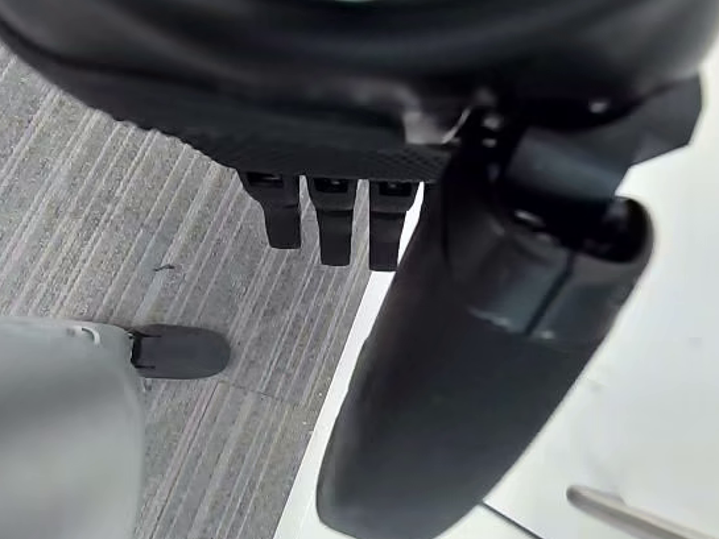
Depth check: which is nearer the camera, point x=151, y=216 or point x=426, y=533? Answer in JSON.
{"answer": "point x=426, y=533"}
From this vantage point, how far off is point x=396, y=514? Report lengths in inches. Answer in JSON.
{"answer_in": 2.7}
camera to point x=197, y=519 distance pls
Report lengths in inches. Answer in JSON.
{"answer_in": 22.5}
How much distance separates the camera from point x=161, y=282? Report lengths in inches. Answer in JSON.
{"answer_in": 22.9}
